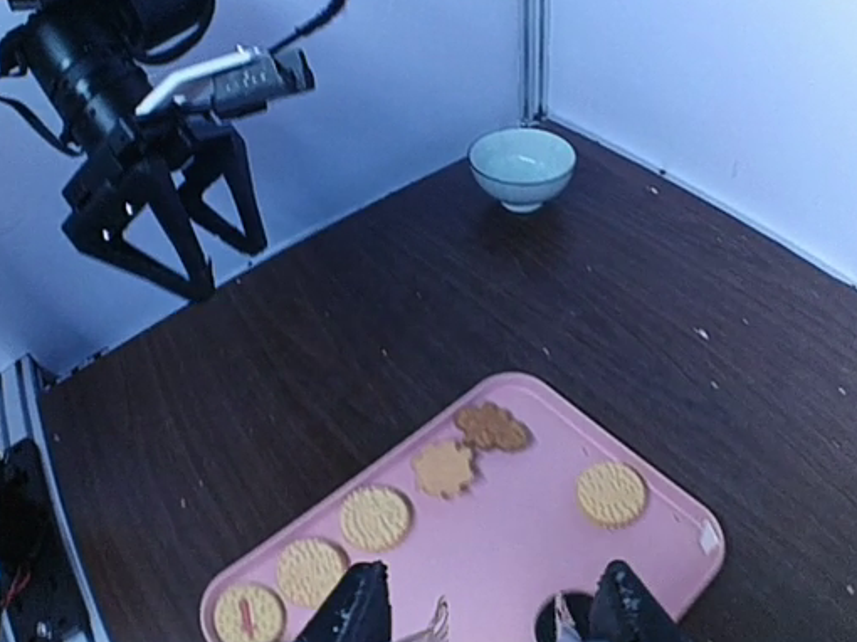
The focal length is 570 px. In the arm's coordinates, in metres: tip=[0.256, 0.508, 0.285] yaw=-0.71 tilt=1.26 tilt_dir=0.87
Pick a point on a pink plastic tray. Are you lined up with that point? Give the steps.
Pink plastic tray: at (496, 548)
Going straight down, the gripper lands: below the image
Offset right in the image ≈ -0.002 m
Offset up in the image ≈ 0.111 m
Image right, in the arm's axes = (cos(yaw), sin(yaw)) = (cos(-0.71), sin(-0.71)) = (0.758, -0.652)
Image up, in the arm's axes = (-sin(yaw), cos(yaw)) = (0.652, 0.758)
Move = offset right × image right + offset up × image up = -0.002 × (0.758, -0.652) + 0.111 × (0.652, 0.758) = (0.071, 0.085) m
Target = tip + move = (0.256, 0.508) + (0.071, 0.085) = (0.327, 0.593) m
Length of the move = √(0.071² + 0.085²) = 0.111 m
Lined up (within 0.02 m)? 0.111 ≥ 0.02, so no
